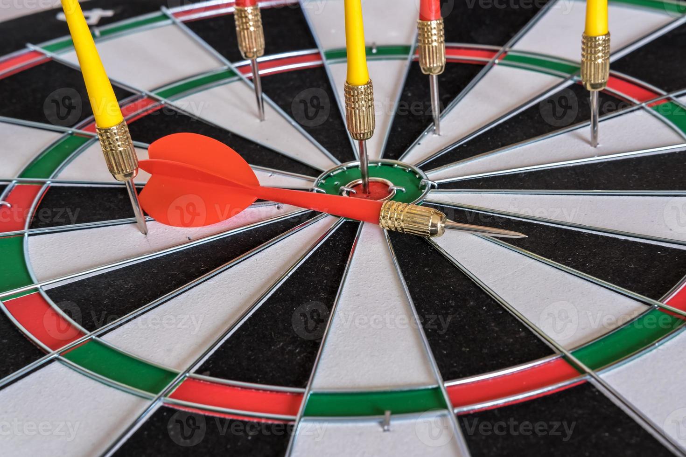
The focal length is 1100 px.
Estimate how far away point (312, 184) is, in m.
0.325
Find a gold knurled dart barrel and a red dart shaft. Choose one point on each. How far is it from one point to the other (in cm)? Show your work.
Gold knurled dart barrel: pixel (411, 219), depth ≈ 28.2 cm
Red dart shaft: pixel (270, 194), depth ≈ 30.6 cm
Offset in the image plane ≈ 3.8 cm
Depth offset = 30.6 - 28.2 = 2.4 cm
Total distance = √(offset in the image plane² + depth offset²) = √(3.8² + 2.4²) = 4.5 cm
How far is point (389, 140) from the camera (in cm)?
34.3
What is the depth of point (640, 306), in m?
0.270
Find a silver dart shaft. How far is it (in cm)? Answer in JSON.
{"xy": [482, 230], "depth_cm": 28.4}
